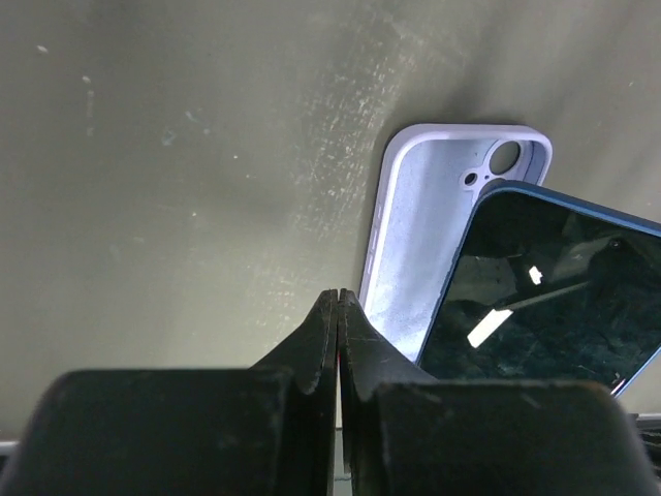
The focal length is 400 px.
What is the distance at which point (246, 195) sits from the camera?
0.158 meters

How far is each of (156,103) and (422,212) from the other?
4.52 inches

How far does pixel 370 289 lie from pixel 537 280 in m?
0.078

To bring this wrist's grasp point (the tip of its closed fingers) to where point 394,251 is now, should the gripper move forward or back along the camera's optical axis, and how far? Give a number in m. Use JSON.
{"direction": "forward", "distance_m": 0.043}

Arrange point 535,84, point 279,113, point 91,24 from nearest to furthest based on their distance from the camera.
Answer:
point 91,24, point 279,113, point 535,84

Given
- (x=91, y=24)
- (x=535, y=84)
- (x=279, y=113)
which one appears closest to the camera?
(x=91, y=24)

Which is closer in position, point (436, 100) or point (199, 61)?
point (199, 61)

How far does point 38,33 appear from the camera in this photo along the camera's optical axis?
0.366 feet

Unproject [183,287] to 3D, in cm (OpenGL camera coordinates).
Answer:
(-6.6, -1.7, -17.5)

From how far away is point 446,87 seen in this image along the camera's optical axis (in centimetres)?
15.4

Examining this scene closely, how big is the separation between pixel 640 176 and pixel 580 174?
42 millimetres

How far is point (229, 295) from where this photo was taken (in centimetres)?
18.4

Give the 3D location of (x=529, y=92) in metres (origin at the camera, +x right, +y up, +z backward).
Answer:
(0.080, 0.064, -0.165)

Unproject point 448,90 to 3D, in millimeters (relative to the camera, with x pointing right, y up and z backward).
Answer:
(43, 61, -155)

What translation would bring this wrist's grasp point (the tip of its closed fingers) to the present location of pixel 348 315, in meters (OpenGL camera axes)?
(0.003, 0.000, 0.034)

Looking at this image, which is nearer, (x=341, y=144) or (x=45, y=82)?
(x=45, y=82)

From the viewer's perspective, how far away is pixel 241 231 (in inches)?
6.55

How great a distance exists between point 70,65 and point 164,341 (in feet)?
0.400

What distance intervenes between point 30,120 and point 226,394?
13.4 centimetres

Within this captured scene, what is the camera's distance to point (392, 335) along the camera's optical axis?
23.1 cm

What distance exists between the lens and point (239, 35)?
0.410 feet

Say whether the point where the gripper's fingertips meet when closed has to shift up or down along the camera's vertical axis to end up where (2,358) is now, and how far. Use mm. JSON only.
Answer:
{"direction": "down", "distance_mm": 28}

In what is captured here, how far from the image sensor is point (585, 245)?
147 millimetres

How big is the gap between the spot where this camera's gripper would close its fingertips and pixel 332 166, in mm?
53

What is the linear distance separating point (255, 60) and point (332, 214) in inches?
2.67

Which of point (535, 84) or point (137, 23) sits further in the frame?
point (535, 84)

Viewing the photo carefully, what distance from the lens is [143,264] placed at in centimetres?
16.3
